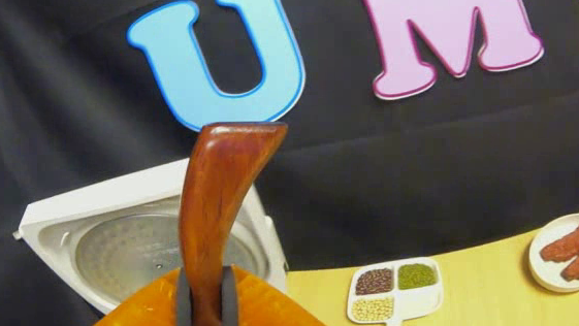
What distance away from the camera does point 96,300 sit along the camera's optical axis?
0.279 m

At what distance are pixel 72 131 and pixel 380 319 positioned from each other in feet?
2.332

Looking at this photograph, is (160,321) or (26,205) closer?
(160,321)

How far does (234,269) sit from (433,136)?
54.1cm

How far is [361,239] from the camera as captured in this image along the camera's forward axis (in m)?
0.696

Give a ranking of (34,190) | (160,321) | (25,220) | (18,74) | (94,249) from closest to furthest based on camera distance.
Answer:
(160,321) → (25,220) → (94,249) → (18,74) → (34,190)

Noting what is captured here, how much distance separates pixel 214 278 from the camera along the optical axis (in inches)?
4.43

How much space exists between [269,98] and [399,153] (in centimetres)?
27.1

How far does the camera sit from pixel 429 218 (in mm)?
649

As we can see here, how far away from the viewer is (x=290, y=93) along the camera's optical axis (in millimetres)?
579

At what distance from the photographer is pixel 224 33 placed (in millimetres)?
542

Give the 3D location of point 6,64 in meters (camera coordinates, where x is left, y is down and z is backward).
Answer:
(0.612, -0.234, -0.496)

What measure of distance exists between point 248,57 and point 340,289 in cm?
51.2

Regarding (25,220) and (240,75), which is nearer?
(25,220)

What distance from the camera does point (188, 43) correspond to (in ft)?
1.787

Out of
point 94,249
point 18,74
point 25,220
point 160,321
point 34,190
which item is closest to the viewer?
point 160,321

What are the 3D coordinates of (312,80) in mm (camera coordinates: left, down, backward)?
(-44, -161, -567)

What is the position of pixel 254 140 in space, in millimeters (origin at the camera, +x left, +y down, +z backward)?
(11, -8, -102)

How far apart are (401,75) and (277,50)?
228 mm

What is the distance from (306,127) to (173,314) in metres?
0.529

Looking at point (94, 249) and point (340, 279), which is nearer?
point (94, 249)

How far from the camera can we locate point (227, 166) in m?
0.101

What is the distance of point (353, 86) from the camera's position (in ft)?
1.840
